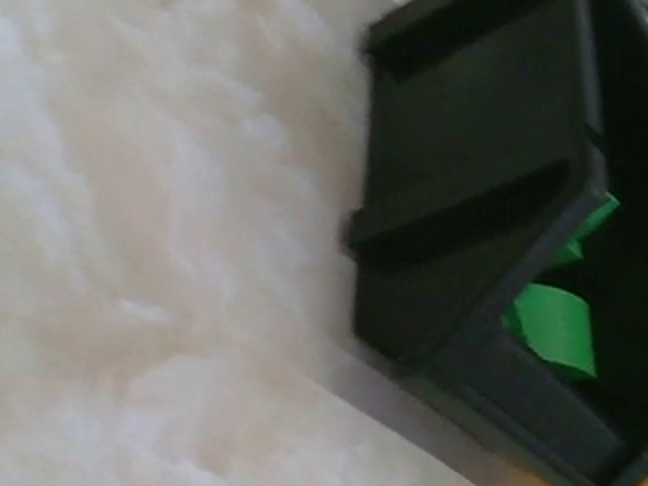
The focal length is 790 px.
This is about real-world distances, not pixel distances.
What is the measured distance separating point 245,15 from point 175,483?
15.2 cm

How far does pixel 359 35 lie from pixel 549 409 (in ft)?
0.514

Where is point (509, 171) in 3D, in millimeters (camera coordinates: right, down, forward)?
(48, -18, 222)

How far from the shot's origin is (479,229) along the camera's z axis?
0.745 feet

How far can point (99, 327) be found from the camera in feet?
0.541

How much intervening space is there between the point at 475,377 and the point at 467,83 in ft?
0.324

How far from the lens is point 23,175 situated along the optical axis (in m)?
0.163

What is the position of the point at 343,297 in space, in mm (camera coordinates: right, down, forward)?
(5, 17, 246)

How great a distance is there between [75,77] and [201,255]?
0.173 ft

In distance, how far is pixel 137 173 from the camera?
0.191 metres

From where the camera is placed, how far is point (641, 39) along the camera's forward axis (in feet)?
1.093

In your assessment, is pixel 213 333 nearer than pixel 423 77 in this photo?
Yes

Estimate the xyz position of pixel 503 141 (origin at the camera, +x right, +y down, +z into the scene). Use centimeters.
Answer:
(5.0, -2.8, 23.7)

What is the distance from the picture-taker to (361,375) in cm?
24.0

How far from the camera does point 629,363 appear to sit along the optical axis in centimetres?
29.0

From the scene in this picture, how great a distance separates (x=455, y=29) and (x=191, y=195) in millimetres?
130

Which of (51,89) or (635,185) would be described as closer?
(51,89)

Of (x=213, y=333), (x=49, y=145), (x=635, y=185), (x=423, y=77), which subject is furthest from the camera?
(x=635, y=185)

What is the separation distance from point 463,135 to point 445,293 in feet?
0.183

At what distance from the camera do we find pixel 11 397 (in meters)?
0.142

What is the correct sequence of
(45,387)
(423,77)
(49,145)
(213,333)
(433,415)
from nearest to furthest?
1. (45,387)
2. (49,145)
3. (213,333)
4. (433,415)
5. (423,77)

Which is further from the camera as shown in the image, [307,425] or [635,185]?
[635,185]

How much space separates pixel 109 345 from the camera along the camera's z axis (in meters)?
0.165
